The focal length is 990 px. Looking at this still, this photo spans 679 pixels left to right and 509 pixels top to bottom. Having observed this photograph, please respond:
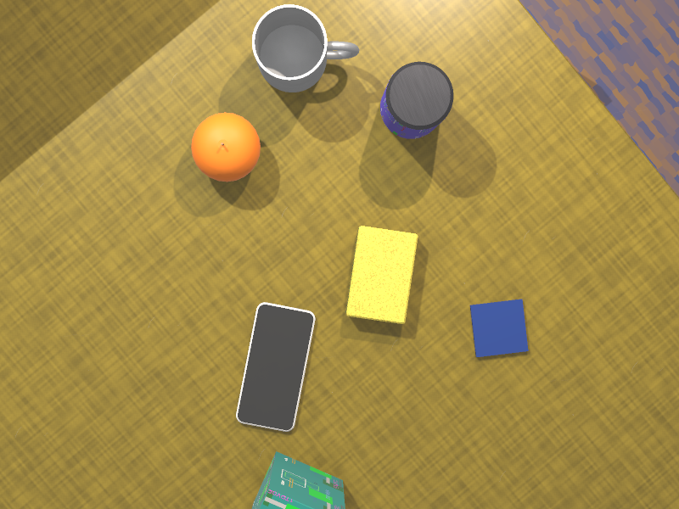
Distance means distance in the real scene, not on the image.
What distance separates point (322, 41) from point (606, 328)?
0.481 metres

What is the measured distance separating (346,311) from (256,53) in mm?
313

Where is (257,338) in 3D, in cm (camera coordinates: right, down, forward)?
(-9.7, 9.9, 117.2)

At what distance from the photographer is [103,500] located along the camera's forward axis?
1.181 meters

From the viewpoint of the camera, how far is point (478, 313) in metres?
1.178

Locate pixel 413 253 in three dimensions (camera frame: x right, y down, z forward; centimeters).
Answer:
(8.7, -0.1, 115.2)

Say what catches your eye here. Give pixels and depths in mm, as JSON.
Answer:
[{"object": "phone", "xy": [275, 366], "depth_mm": 1173}, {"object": "tile", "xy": [499, 327], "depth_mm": 1179}, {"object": "sponge", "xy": [381, 275], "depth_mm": 1152}, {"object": "mug", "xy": [294, 47], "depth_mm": 1170}]

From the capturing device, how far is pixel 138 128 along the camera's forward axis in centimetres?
117.3

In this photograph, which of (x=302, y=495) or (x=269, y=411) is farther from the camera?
(x=269, y=411)

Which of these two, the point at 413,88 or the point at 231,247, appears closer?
the point at 413,88

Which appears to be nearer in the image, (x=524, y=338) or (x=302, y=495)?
(x=302, y=495)

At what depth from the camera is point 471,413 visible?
3.894ft

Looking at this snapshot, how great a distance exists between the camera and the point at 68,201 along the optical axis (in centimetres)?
117.3

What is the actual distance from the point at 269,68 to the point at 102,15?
20.8 cm

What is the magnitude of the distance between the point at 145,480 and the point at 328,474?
219 mm

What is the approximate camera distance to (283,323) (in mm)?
1172

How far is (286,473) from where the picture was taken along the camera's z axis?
3.607 ft

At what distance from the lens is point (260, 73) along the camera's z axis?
117.4cm
